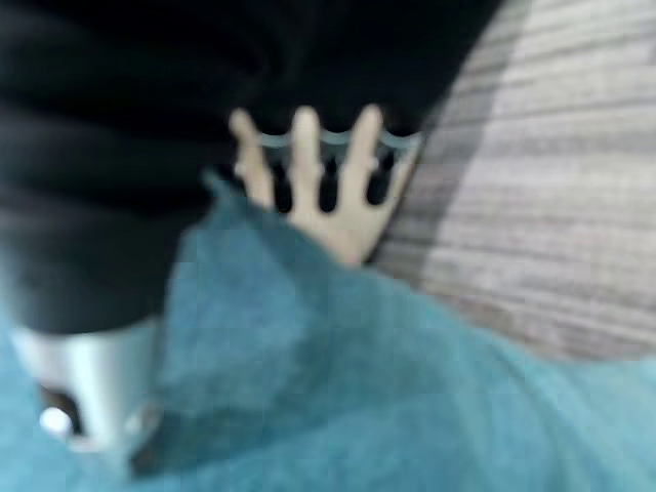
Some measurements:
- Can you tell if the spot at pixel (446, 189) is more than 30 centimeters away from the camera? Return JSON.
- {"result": true}
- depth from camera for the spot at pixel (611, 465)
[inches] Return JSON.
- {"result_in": 4.5}
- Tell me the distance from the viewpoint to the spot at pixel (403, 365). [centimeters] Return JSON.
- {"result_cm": 11.1}
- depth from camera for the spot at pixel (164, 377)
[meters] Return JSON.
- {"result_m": 0.101}
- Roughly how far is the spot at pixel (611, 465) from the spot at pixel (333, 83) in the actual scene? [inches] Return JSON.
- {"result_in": 6.3}
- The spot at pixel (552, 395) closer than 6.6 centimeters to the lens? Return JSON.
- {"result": false}
